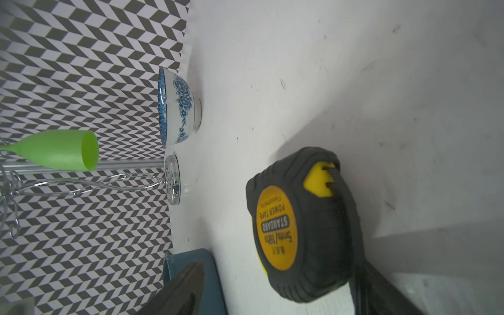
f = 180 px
What's the planar correction from the current tool axis to the tape measure seen at (300, 226)? Answer: Translate 1.1cm to the right and 3.2cm up.
